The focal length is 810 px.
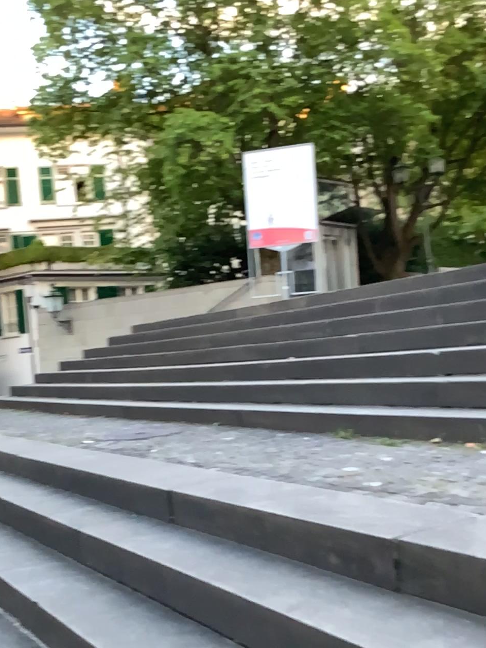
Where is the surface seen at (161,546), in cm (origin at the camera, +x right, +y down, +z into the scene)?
(-30, 83, 300)

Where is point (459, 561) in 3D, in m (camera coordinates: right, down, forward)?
(0.53, 0.58, 1.98)

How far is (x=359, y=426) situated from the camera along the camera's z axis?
454cm

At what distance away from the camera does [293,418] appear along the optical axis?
16.2 ft

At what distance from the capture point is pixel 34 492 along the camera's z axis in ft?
14.3

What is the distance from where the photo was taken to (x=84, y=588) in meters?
2.96

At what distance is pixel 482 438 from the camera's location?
3871 mm

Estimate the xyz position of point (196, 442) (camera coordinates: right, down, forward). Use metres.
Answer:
(-0.26, 0.68, 4.64)

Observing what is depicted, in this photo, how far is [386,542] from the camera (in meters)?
2.17

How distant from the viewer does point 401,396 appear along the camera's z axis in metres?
4.77

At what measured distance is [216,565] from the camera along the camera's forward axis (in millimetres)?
2637

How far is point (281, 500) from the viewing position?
282cm
